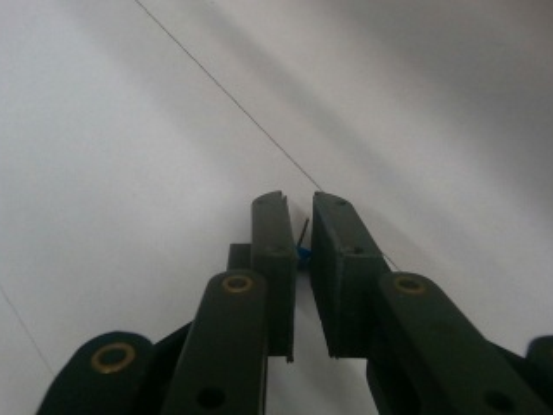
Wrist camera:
- estimated depth of the surface at (337, 156): 12cm.
- sensor-to-surface at (35, 339) distance: 10cm.
- the surface at (163, 82) vs the surface at (235, 370) closest: The surface at (235, 370).
- the surface at (90, 26) depth estimate: 14cm.
- the surface at (197, 256) range from camera: 11cm.
- the surface at (76, 177) camera depth: 12cm.
- the surface at (163, 82)–the surface at (90, 26) distance: 4cm.
